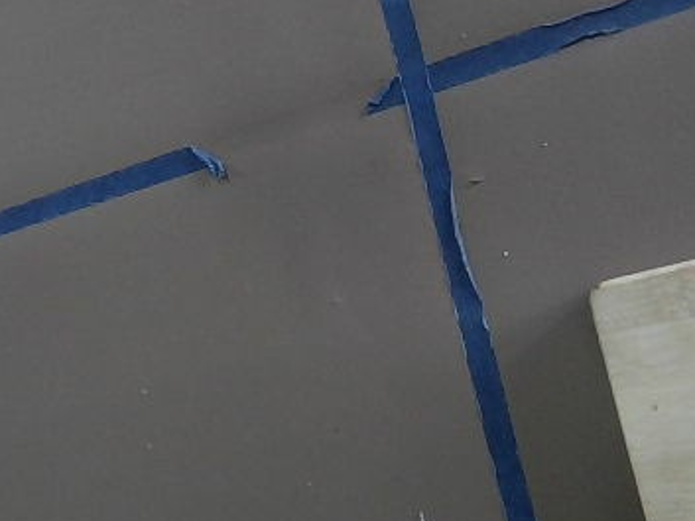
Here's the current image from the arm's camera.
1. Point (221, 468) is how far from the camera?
Around 0.345 meters.
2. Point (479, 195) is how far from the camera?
Around 0.302 meters.
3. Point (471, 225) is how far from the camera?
Around 0.304 meters.
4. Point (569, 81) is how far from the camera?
Around 0.289 meters.
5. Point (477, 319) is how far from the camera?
Around 0.304 meters.
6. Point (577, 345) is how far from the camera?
Around 0.292 meters.
